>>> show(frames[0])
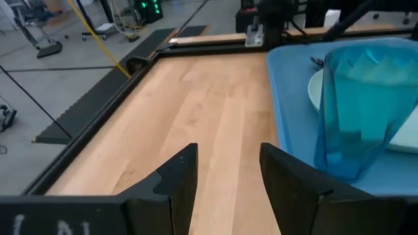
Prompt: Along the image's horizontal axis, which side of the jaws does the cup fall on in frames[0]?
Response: right

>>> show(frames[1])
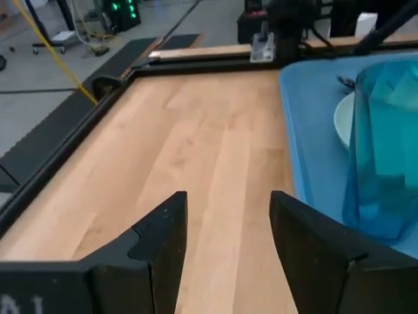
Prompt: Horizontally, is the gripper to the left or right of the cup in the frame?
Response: left

